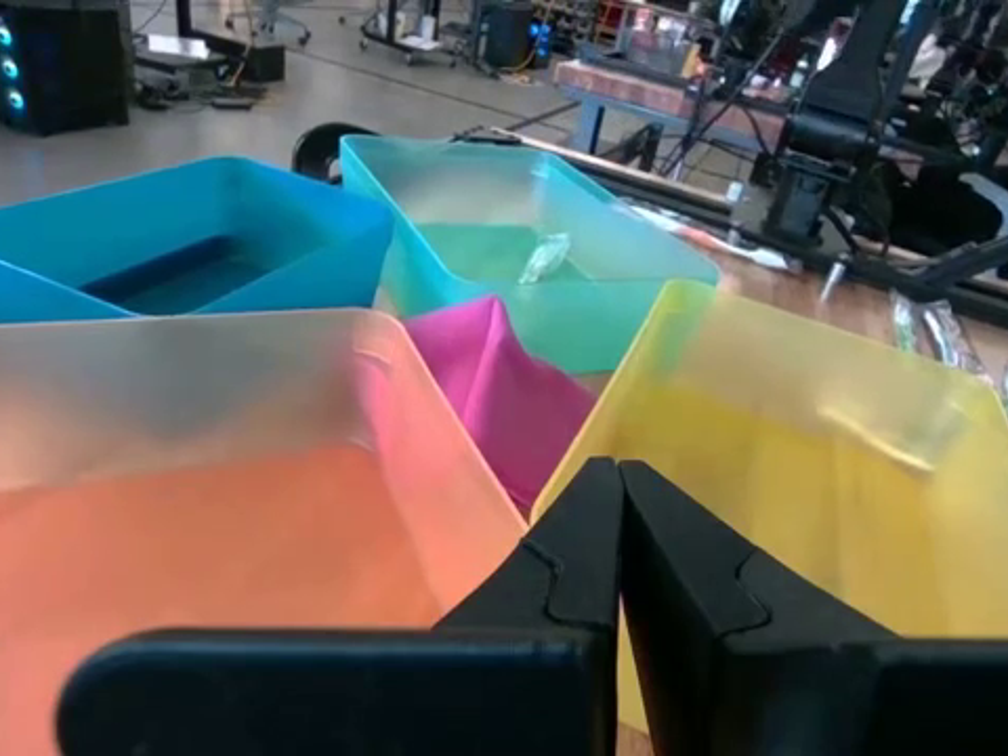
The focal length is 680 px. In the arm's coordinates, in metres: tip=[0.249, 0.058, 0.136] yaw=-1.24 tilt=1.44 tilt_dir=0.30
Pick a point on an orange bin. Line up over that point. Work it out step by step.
Orange bin: at (166, 471)
Where the gripper would land: below the picture
Gap right in the picture ≈ -0.160 m
Gap up in the picture ≈ 0.170 m
Picture right, in the arm's axes = (cos(yaw), sin(yaw)) = (cos(-1.24), sin(-1.24)) = (0.325, -0.946)
Picture up, in the arm's axes = (-sin(yaw), cos(yaw)) = (0.946, 0.325)
Move = gap right × picture right + gap up × picture up = -0.160 × (0.325, -0.946) + 0.170 × (0.946, 0.325) = (0.109, 0.207) m
New position = tip + move = (0.249, 0.058) + (0.109, 0.207) = (0.358, 0.265) m
Length of the move = √(0.109² + 0.207²) = 0.234 m
Already lined up (within 0.02 m)? 0.234 ≥ 0.02, so no
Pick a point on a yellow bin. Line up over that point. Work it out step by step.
Yellow bin: at (838, 442)
Where the gripper would land: below the picture
Gap right in the picture ≈ 0.221 m
Gap up in the picture ≈ 0.306 m
Picture right, in the arm's axes = (cos(yaw), sin(yaw)) = (cos(-1.24), sin(-1.24)) = (0.325, -0.946)
Picture up, in the arm's axes = (-sin(yaw), cos(yaw)) = (0.946, 0.325)
Move = gap right × picture right + gap up × picture up = 0.221 × (0.325, -0.946) + 0.306 × (0.946, 0.325) = (0.361, -0.110) m
New position = tip + move = (0.249, 0.058) + (0.361, -0.110) = (0.610, -0.052) m
Length of the move = √(0.361² + (-0.110)²) = 0.377 m
Already lined up (within 0.02 m)? 0.377 ≥ 0.02, so no
